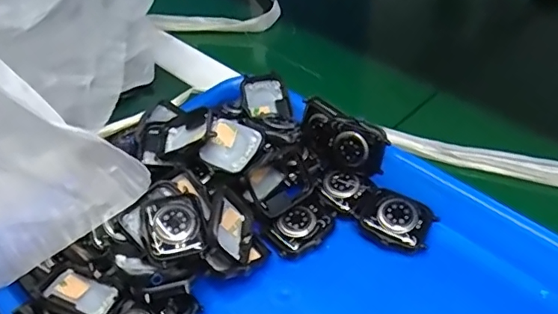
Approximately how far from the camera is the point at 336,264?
32.3 cm

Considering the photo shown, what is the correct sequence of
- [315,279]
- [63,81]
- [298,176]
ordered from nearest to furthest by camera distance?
[315,279]
[298,176]
[63,81]

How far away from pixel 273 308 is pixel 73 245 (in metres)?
0.124

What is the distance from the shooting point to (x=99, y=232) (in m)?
0.308

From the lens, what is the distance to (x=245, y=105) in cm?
38.1

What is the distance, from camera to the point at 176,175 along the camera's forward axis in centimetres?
33.7

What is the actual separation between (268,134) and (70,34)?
16.6cm

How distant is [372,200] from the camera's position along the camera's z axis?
1.118 feet

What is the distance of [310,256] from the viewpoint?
32.7cm

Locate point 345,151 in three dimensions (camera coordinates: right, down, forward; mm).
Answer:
(46, -4, 354)

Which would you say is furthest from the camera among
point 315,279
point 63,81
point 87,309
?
point 63,81

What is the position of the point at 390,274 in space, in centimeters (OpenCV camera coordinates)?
(6.9, 7.2, 31.8)

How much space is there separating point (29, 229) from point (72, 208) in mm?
26

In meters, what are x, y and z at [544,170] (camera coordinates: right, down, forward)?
(0.188, 0.010, 0.364)

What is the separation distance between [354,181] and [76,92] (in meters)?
0.232

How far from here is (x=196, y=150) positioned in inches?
13.76

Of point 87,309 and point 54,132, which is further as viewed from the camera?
point 54,132

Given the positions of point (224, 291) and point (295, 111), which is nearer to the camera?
point (224, 291)

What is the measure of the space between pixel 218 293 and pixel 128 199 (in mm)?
78

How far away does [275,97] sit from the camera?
0.399 metres

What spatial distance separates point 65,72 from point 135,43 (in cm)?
5.8

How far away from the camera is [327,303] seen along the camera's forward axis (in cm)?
30.8

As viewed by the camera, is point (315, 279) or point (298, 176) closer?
point (315, 279)
